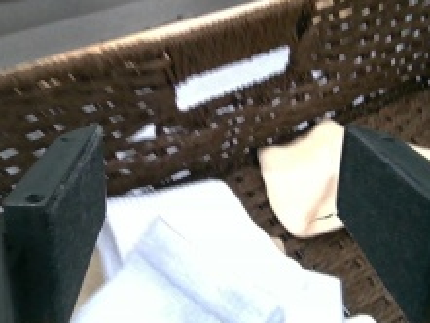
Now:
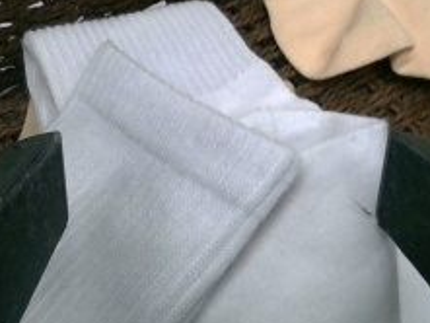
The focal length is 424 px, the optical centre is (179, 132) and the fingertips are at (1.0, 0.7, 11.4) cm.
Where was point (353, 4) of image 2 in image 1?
[326, 179]
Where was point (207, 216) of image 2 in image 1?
out of view
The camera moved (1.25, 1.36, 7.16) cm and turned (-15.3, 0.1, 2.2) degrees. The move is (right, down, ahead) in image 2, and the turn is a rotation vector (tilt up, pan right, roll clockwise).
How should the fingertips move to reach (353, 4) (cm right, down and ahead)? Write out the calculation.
In image 1: (326, 179)
Lens distortion: small
With the camera's turn undone = (326, 179) rotated by (15.3, -0.1, -2.2) degrees = (326, 59)
Parallax in y = 59 - 4 = 55 px
Pixels from centre = 59 - 132 = -73 px
Depth = (focal length * move down - pixels from centre * move ahead) / parallax = (424 * 1.36 - (-73) * 7.16) / 55 = (576.64 - (-522.68)) / 55 = 1099.32 / 55 = 20.0 cm
Right of the camera = (x - centre x) * depth / focal length = (353 - 179) * 20.0 / 424 = 8.2 cm
Down from the camera = (y - centre y) * depth / focal length = (4 - 132) * 20.0 / 424 = -6.0 cm
From the fingertips = (right, down, depth) - fingertips = (8.2, -6.0, 20.0) - (1.0, 0.7, 11.4) = (7.2, -6.7, 8.6) cm
Between the fingers? no
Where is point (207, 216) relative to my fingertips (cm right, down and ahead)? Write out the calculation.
In image 1: out of view, so can't triangulate
Depth by eye ~ 10.3 cm
Right of the camera = (x - centre x) * depth / focal length = (207 - 179) * 10.3 / 424 = 0.7 cm
Down from the camera = (y - centre y) * depth / focal length = (216 - 132) * 10.3 / 424 = 2.0 cm
From the fingertips = (right, down, depth) - fingertips = (0.7, 2.0, 10.3) - (1.0, 0.7, 11.4) = (-0.3, 1.3, -1.1) cm
Between the fingers? yes
